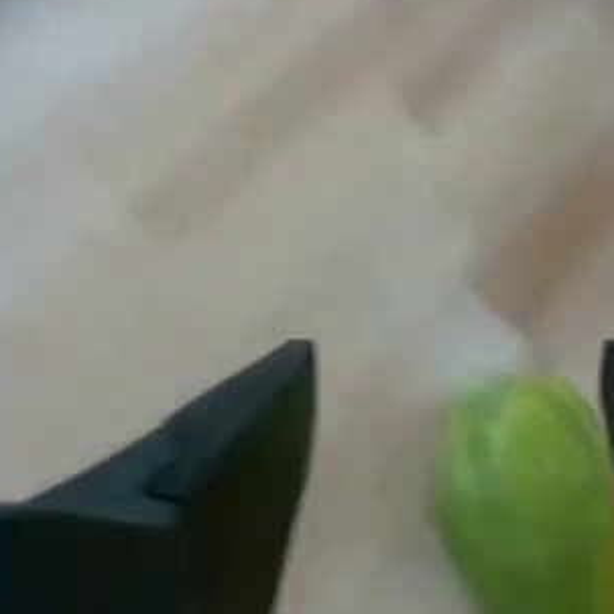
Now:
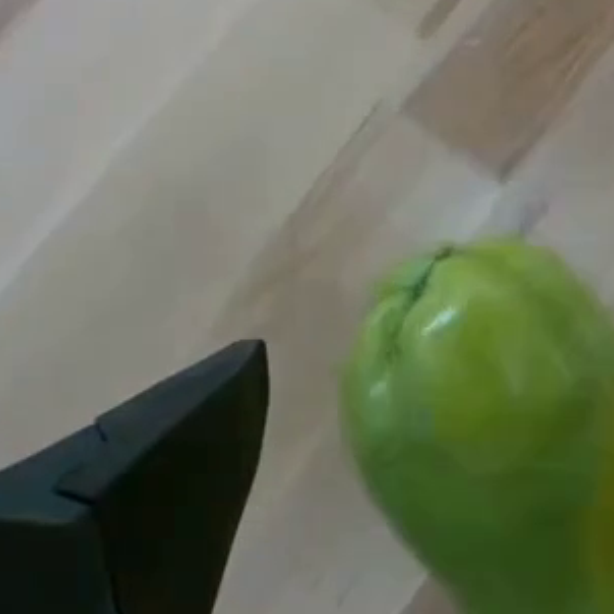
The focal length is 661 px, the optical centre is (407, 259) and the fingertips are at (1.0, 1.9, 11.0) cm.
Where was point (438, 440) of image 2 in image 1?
[502, 497]
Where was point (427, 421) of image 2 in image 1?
[495, 484]
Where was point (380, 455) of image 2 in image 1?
[456, 516]
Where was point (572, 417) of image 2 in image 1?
[588, 492]
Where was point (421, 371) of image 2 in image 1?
[491, 456]
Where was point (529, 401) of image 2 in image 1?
[561, 478]
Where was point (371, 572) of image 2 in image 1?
out of view
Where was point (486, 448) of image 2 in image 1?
[535, 504]
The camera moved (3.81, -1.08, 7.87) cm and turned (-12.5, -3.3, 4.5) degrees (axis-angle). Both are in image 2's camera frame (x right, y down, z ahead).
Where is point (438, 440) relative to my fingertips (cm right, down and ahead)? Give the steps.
Match in image 1: (502, 497)
Lens distortion: small
Without the rotation = (502, 497) rotated by (12.5, 3.3, -4.5) degrees = (548, 336)
Disparity in x = 548 − 438 = 110 px
Pixels from centre = 548 − 407 = 141 px
Depth = (focal length × move right − pixels from centre × move ahead) ÷ disparity = (661 × 3.81 − 141 × 7.87) ÷ 110 = (2518.41 − 1109.67) ÷ 110 = 1408.74 ÷ 110 = 12.8 cm
Right of the camera = (x − centre x) × depth ÷ focal length = (438 − 407) × 12.8 ÷ 661 = 0.6 cm
Down from the camera = (y − centre y) × depth ÷ focal length = (440 − 259) × 12.8 ÷ 661 = 3.5 cm
Offset = (right, down, depth) − fingertips = (0.6, 3.5, 12.8) − (1.0, 1.9, 11.0) = (-0.4, 1.6, 1.8) cm
Between the fingers? no
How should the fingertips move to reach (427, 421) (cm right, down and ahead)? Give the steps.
Match in image 1: (495, 484)
Lens distortion: small
Without the rotation = (495, 484) rotated by (12.5, 3.3, -4.5) degrees = (540, 325)
Disparity in x = 540 − 427 = 113 px
Pixels from centre = 540 − 407 = 133 px
Depth = (focal length × move right − pixels from centre × move ahead) ÷ disparity = (661 × 3.81 − 133 × 7.87) ÷ 113 = (2518.41 − 1046.71) ÷ 113 = 1471.7 ÷ 113 = 13.0 cm
Right of the camera = (x − centre x) × depth ÷ focal length = (427 − 407) × 13.0 ÷ 661 = 0.4 cm
Down from the camera = (y − centre y) × depth ÷ focal length = (421 − 259) × 13.0 ÷ 661 = 3.2 cm
Offset = (right, down, depth) − fingertips = (0.4, 3.2, 13.0) − (1.0, 1.9, 11.0) = (-0.6, 1.3, 2.0) cm
Between the fingers? no
